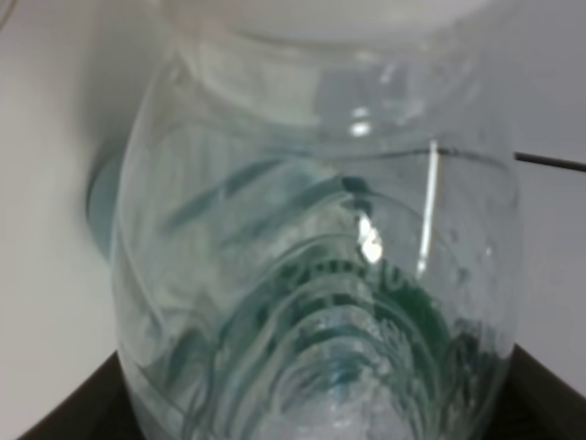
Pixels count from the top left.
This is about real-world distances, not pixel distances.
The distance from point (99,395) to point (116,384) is 0.7cm.
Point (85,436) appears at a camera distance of 9.3cm.
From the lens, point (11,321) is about 22.4cm away.
